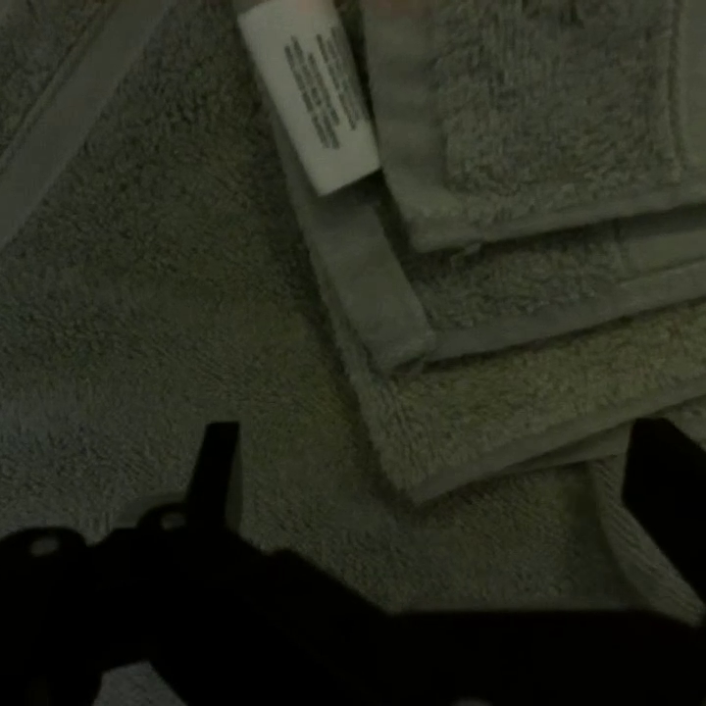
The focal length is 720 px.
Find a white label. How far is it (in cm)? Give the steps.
Position in the image: (312, 94)
Edges: (272, 101), (355, 68)
Span in the image = √((355 − 272)² + (101 − 68)²) = 89 px
Real span ≈ 2.1 cm
Distance from the camera = focal length × real span / span in the image = 720 × 2.1 / 89 = 17.0 cm
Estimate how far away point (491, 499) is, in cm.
20.2
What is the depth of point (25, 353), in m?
0.20
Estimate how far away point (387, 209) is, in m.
0.19
